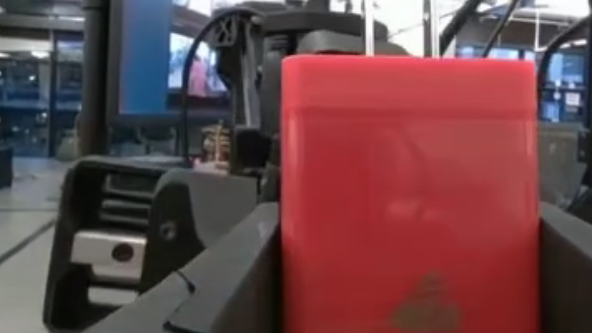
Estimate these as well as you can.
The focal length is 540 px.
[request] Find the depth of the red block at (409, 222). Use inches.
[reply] 3.6 inches.
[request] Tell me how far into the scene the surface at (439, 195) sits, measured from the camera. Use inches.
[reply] 3.6 inches.
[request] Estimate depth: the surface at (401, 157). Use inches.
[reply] 3.6 inches.
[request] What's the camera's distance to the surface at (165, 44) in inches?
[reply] 38.1 inches.
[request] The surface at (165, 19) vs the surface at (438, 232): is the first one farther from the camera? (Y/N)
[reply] Y.
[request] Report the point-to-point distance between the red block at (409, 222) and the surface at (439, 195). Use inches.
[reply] 0.3 inches.
